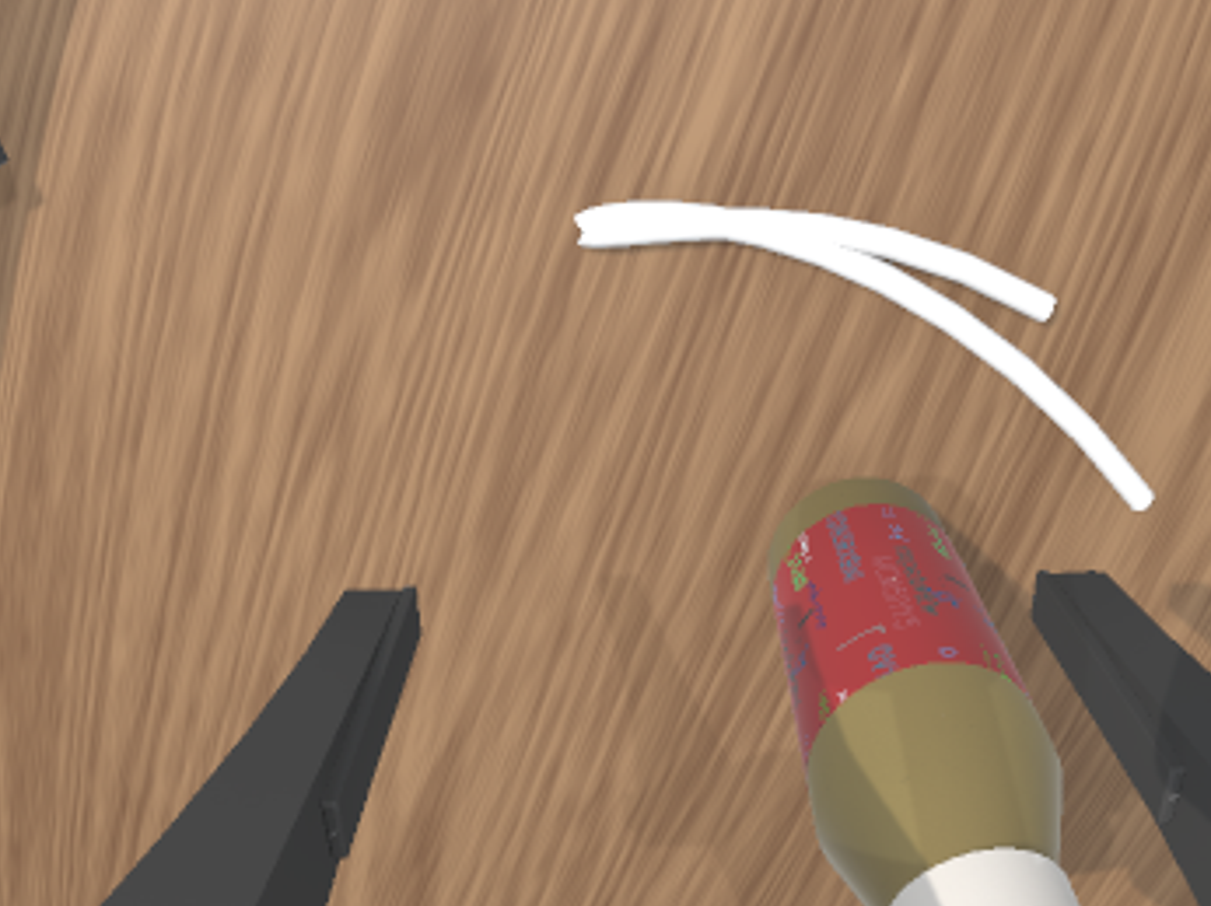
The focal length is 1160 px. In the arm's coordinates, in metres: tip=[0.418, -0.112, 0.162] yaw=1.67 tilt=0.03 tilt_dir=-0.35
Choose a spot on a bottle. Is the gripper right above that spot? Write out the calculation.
Bottle: at (925, 764)
Where the gripper would land: (693, 308)
Offset right in the image ≈ 0.033 m
Offset up in the image ≈ -0.045 m
Image right, in the arm's axes = (cos(yaw), sin(yaw)) = (cos(1.67), sin(1.67)) = (-0.099, 0.995)
Image up, in the arm's axes = (-sin(yaw), cos(yaw)) = (-0.995, -0.099)
Move = offset right × image right + offset up × image up = 0.033 × (-0.099, 0.995) + (-0.045) × (-0.995, -0.099) = (0.042, 0.037) m
Target = tip + move = (0.418, -0.112) + (0.042, 0.037) = (0.460, -0.075) m
Distance to move = √(0.042² + 0.037²) = 0.056 m
Lined up (within 0.02 m)? 0.056 ≥ 0.02, so no
